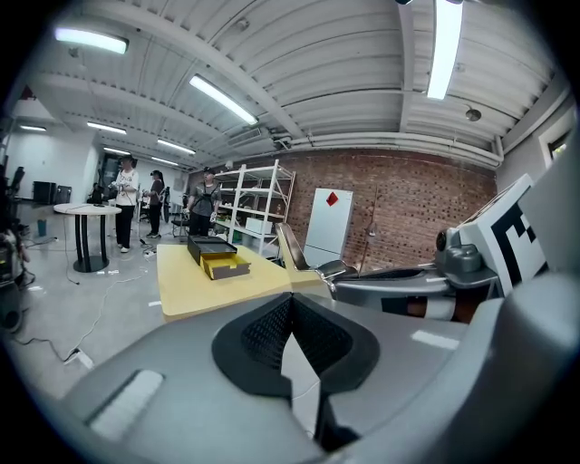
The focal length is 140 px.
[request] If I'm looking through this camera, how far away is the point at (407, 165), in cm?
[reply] about 780.4 cm
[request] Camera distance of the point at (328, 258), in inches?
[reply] about 317.5 in
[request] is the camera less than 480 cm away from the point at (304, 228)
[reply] no
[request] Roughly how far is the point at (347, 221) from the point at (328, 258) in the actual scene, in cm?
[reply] about 249.4 cm
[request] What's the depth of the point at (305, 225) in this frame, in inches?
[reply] about 461.3 in
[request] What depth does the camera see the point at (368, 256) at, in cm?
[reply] about 917.1 cm
